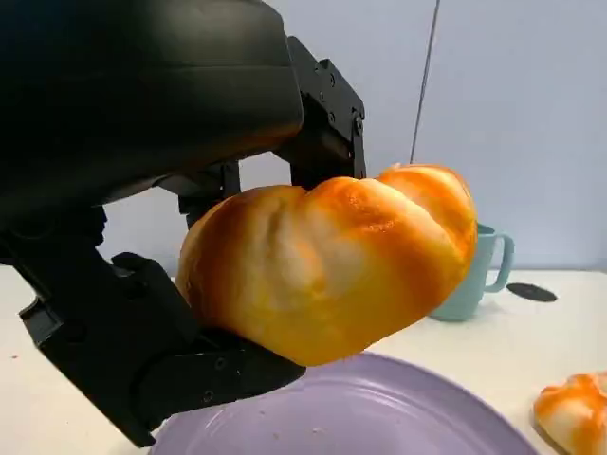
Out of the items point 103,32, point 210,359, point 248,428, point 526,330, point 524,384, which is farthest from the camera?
point 526,330

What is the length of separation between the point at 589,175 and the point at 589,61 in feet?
0.543

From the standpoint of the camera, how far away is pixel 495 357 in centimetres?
34.0

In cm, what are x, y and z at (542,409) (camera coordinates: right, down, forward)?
(15.0, 11.7, 23.8)

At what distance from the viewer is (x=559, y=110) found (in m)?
0.523

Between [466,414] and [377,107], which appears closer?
[466,414]

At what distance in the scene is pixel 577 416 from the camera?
8.60 inches

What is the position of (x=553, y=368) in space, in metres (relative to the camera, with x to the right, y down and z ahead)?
(0.219, 0.125, 0.331)

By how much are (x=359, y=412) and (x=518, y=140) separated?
46.3cm

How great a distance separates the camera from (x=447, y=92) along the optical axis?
49.7 cm

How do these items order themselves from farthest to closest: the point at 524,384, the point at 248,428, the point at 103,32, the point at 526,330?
the point at 526,330 → the point at 524,384 → the point at 248,428 → the point at 103,32

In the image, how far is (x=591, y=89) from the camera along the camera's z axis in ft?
1.705

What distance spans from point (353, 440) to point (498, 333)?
0.780ft

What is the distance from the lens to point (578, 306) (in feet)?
1.551

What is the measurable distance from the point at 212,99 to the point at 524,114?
572 millimetres

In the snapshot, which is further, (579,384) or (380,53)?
(380,53)

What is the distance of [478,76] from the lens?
1.624ft

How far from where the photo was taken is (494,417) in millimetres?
222

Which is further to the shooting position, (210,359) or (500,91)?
(500,91)

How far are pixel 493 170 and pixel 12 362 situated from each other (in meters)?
0.587

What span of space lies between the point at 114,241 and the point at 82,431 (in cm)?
30.9

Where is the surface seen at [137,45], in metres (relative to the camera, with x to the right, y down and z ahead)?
(-0.027, -0.029, 0.059)

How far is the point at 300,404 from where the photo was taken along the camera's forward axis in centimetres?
24.6
